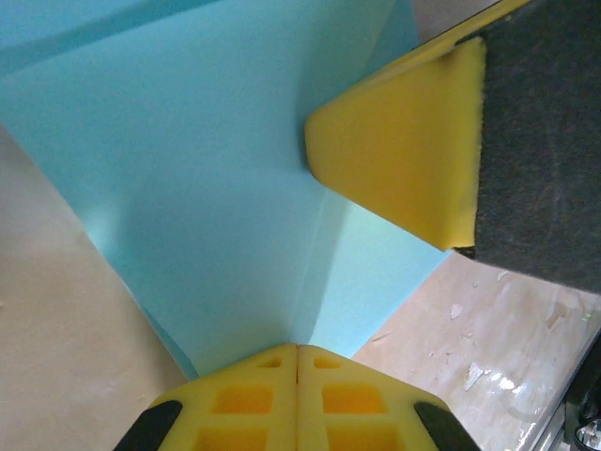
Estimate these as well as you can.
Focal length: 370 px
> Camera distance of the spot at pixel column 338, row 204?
9.6 cm
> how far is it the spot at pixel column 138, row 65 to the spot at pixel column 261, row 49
2.6 cm
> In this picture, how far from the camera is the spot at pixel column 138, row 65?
6.2 cm
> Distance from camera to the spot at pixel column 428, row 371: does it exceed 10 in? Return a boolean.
false
